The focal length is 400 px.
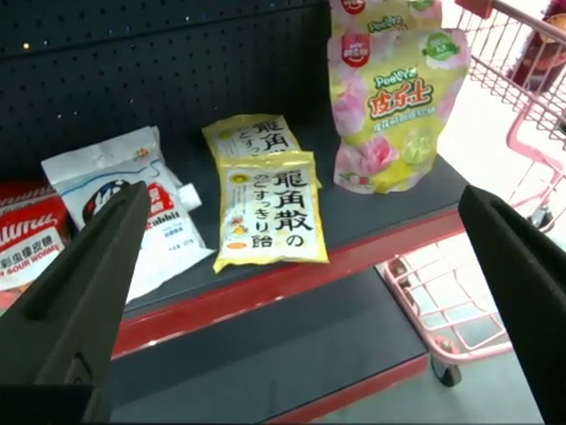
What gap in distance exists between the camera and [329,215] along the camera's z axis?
0.528 meters

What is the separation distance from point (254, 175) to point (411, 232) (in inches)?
8.76

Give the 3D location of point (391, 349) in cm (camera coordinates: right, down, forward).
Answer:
(21.6, 27.5, 80.6)

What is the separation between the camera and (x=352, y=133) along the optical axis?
49.8cm

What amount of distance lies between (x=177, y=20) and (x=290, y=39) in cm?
16.7

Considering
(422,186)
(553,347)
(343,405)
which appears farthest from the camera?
(343,405)

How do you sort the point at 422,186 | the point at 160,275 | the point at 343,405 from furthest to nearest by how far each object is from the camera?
the point at 343,405
the point at 422,186
the point at 160,275

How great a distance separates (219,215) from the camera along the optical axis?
0.517 m

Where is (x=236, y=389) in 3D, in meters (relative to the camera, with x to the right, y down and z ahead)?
(-0.088, 0.332, 0.745)

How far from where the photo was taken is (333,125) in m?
0.655

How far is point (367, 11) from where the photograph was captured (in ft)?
1.859

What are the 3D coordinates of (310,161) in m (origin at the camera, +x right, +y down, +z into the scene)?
(0.038, -0.071, 0.570)

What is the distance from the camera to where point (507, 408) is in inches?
33.60

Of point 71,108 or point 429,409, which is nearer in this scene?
point 71,108

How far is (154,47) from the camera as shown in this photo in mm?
530

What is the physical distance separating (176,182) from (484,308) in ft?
2.455

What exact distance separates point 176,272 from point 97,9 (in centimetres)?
32.7

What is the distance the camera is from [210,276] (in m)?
0.456

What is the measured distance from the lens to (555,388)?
0.278 feet

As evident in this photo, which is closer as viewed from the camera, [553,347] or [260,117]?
[553,347]

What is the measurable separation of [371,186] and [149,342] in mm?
338

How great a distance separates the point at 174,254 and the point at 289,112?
1.095ft

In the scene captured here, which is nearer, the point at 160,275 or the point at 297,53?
the point at 160,275
